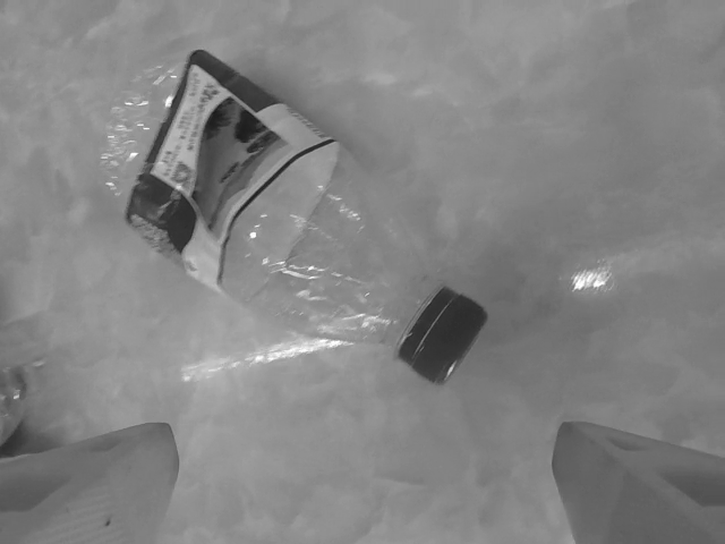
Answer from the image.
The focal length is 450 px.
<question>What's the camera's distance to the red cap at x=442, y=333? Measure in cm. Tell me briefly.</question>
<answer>Its depth is about 14.5 cm.</answer>
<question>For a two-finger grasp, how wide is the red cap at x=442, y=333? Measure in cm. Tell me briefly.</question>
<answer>About 2.0 cm across.</answer>
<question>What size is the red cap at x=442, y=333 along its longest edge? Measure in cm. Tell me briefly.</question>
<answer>I'd guess 3.0 cm.</answer>
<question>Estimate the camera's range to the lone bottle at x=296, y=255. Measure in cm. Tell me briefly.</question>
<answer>The depth is 17.9 cm.</answer>
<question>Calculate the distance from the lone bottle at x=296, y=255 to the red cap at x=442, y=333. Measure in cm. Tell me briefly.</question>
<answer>Just about 6.9 cm.</answer>
